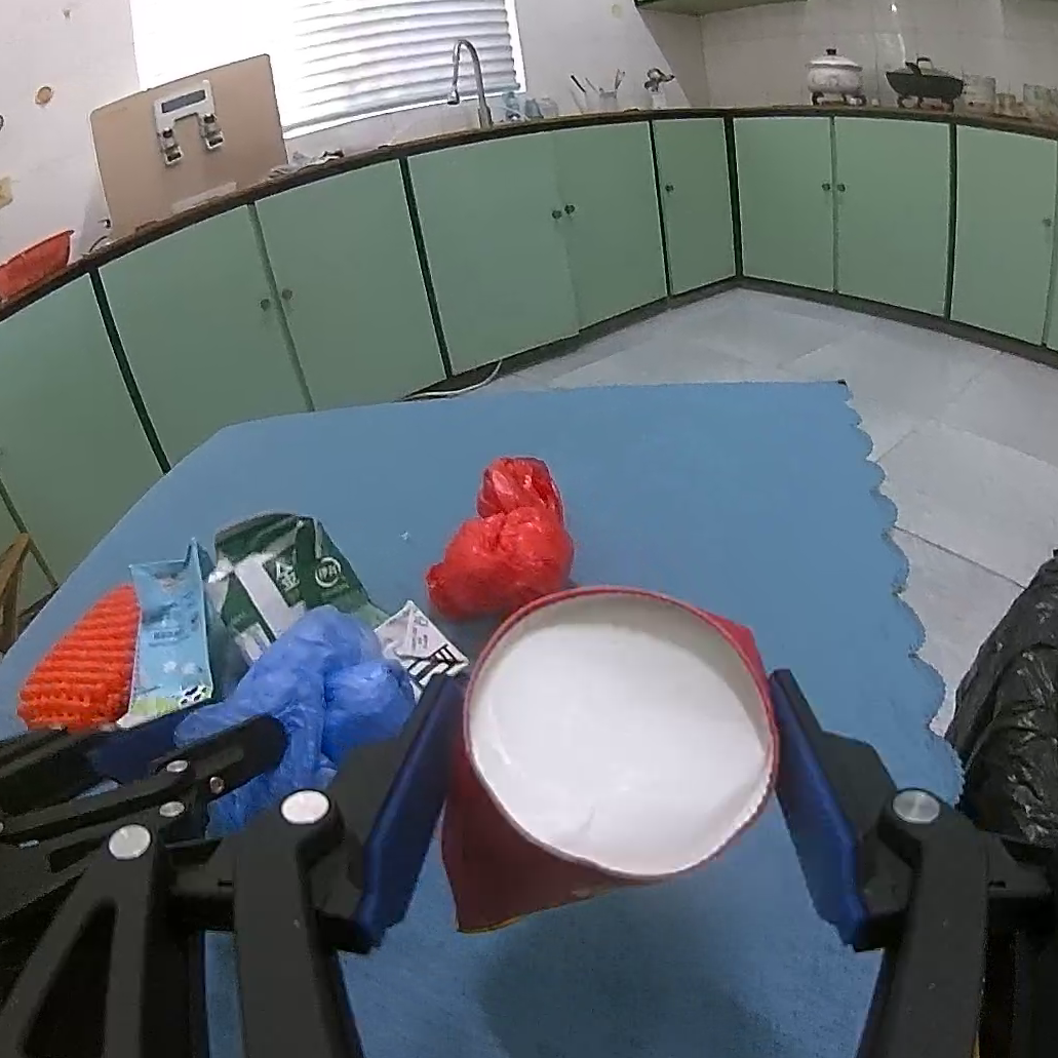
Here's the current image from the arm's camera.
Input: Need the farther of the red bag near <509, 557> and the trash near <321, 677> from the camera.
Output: the red bag
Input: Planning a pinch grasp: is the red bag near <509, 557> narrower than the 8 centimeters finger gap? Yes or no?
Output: yes
